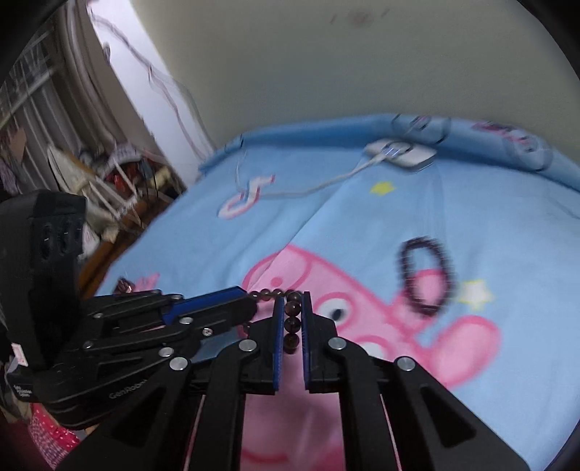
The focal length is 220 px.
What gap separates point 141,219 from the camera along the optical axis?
58.4cm

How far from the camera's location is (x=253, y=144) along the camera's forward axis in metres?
0.480

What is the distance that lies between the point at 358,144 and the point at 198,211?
0.296 metres

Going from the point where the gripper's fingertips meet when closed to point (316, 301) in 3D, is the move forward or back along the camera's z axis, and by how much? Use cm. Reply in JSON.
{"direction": "forward", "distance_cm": 4.0}

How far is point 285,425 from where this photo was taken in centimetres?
11.0

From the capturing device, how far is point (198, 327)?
10.7 cm

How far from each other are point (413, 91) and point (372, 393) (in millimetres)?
334

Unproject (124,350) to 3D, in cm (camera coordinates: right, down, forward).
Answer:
(-7.8, 4.9, 7.4)

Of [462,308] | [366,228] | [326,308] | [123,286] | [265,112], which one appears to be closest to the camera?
[462,308]

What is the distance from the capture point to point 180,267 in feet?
0.910

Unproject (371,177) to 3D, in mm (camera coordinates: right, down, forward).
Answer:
(98, -87, 254)

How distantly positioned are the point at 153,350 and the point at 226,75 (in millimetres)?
525

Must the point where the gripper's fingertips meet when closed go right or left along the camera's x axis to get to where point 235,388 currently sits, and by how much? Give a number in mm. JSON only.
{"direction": "left", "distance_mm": 18}

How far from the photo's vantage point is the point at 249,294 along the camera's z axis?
0.477 ft

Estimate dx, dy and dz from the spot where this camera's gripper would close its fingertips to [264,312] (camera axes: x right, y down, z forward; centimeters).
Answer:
(-2.0, 0.9, 2.3)

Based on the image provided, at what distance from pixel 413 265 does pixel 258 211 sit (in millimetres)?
206

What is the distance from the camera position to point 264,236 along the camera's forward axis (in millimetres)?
250

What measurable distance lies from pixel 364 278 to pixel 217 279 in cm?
15.1

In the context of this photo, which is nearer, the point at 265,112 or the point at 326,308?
the point at 326,308

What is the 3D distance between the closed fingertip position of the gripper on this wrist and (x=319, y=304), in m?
0.043

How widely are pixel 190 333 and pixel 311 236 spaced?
0.148 meters

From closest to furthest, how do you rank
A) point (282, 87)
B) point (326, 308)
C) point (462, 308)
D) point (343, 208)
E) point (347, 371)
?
point (347, 371), point (462, 308), point (326, 308), point (343, 208), point (282, 87)

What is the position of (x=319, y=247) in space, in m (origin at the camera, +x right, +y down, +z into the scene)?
(0.026, 0.000, 0.206)

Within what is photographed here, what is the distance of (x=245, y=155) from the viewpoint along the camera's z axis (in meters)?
0.477

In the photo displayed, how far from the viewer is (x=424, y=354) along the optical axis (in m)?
0.109

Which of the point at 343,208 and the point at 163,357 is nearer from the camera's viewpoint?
the point at 163,357

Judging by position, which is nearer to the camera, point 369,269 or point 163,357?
point 163,357
